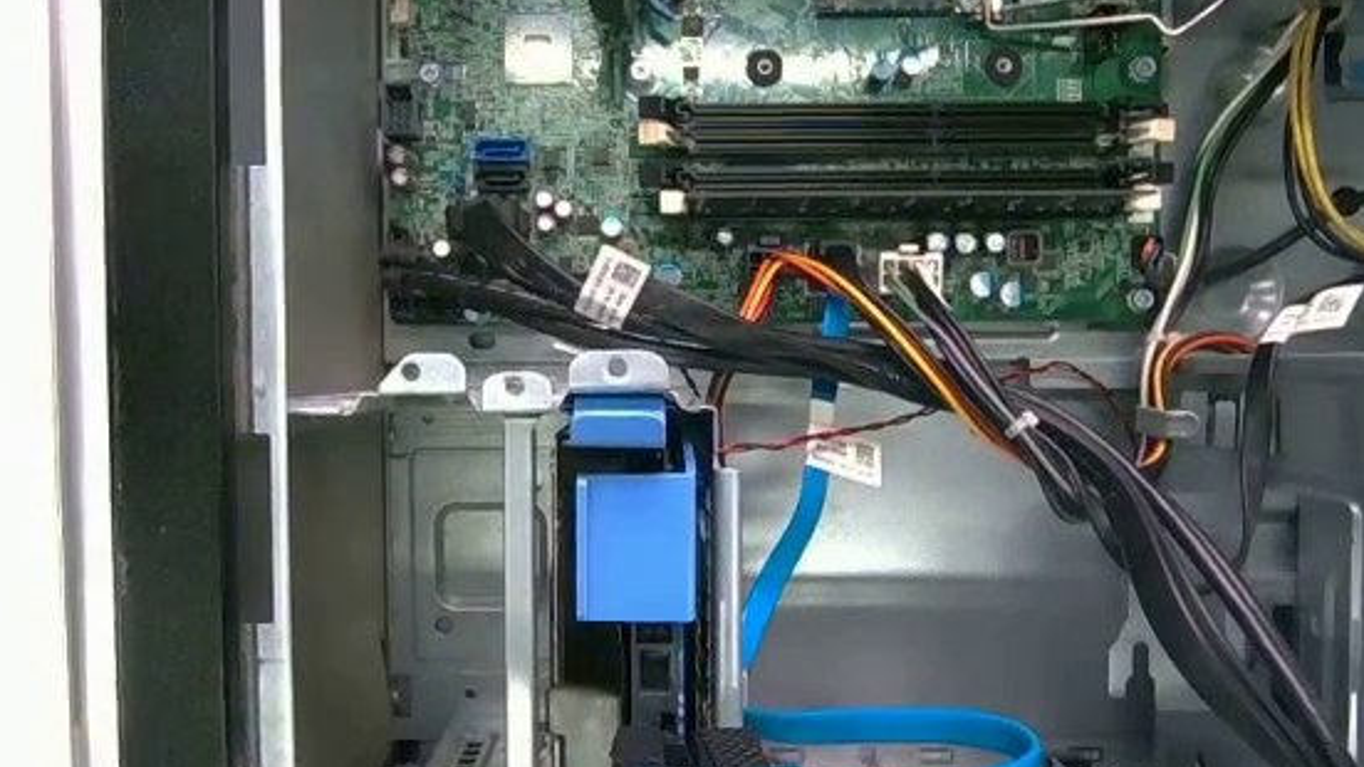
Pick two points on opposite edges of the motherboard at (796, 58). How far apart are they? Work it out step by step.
Real size ≈ 24.3 cm
Endpoints: (387, 58), (1162, 58)
Size in pixels = 1162 - 387 = 775 px
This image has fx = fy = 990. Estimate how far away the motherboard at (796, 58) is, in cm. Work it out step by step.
Depth = focal length · real size / size in pixels = 990 · 24.3 / 775 = 31.0 cm
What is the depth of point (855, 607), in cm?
33.0
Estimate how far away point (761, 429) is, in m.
0.325
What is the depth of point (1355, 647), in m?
0.223
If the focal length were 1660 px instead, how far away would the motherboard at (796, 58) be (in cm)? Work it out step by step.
Depth = focal length · real size / size in pixels = 1660 · 24.3 / 775 = 52.0 cm
